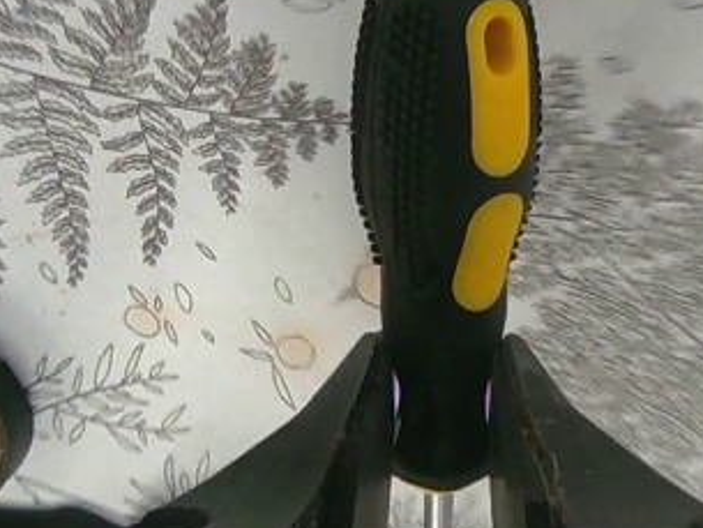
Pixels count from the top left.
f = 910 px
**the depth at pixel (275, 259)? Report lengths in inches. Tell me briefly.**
The depth of pixel (275, 259) is 8 in.

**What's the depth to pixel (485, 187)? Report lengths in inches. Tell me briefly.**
The camera is separated from pixel (485, 187) by 5 in.

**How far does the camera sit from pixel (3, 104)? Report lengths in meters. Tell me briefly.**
Pixel (3, 104) has a depth from the camera of 0.19 m.

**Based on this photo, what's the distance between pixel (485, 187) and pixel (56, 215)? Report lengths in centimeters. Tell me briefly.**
Taking depth into account, pixel (485, 187) and pixel (56, 215) are 11 cm apart.

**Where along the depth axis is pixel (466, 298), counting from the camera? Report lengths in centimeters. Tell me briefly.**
The estimated depth of pixel (466, 298) from the camera is 13 cm.

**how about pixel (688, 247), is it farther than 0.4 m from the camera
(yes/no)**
no

